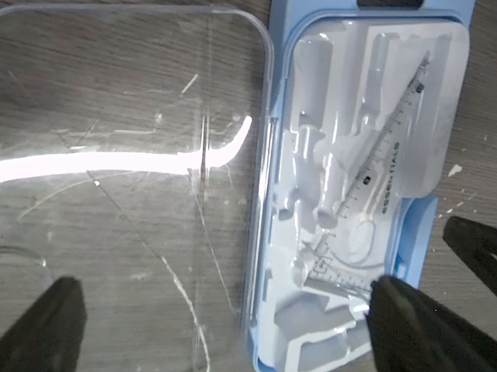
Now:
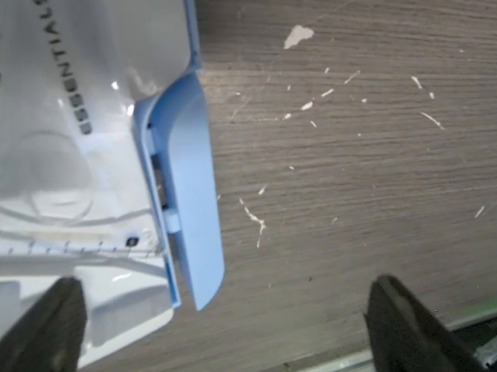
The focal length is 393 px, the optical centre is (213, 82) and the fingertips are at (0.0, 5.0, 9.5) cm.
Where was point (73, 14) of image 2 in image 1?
[403, 155]
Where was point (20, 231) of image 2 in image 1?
[336, 267]
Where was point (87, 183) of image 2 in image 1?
[370, 242]
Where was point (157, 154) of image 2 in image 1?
[402, 229]
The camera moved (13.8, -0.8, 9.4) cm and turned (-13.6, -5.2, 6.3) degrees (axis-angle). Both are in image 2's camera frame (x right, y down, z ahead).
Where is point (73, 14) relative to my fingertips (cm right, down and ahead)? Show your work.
Same point in image 1: (403, 155)
Lens distortion: small
Corrected for the turn = (403, 155) rotated by (13.6, 5.2, -6.3) degrees = (449, 38)
Shift in x = 449 - 73 = 376 px
Pixels from centre = 449 - 213 = 236 px
Depth = (focal length * move right - pixels from centre * move ahead) / shift = (393 * 13.8 - 236 * 9.4) / 376 = (5423.4 - 2218.4) / 376 = 3205 / 376 = 8.5 cm
Right of the camera = (x - centre x) * depth / focal length = (73 - 213) * 8.5 / 393 = -3.0 cm
Down from the camera = (y - centre y) * depth / focal length = (14 - 82) * 8.5 / 393 = -1.5 cm
From the fingertips = (right, down, depth) - fingertips = (-3.0, -1.5, 8.5) - (0.0, 5.0, 9.5) = (-3.0, -6.5, -1.0) cm
Between the fingers? no
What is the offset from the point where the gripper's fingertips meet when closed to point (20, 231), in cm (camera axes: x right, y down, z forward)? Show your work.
Same point in image 1: (336, 267)
Lens distortion: small
Corrected for the turn = (336, 267) rotated by (13.6, 5.2, -6.3) degrees = (380, 152)
Shift in x = 380 - 20 = 360 px
Pixels from centre = 380 - 213 = 167 px
Depth = (focal length * move right - pixels from centre * move ahead) / shift = (393 * 13.8 - 167 * 9.4) / 360 = (5423.4 - 1569.8) / 360 = 3853.6 / 360 = 10.7 cm
Right of the camera: about -5.3 cm
Down from the camera: about 3.8 cm
From the fingertips = (right, down, depth) - fingertips = (-5.3, 3.8, 10.7) - (0.0, 5.0, 9.5) = (-5.3, -1.2, 1.2) cm
Between the fingers? no
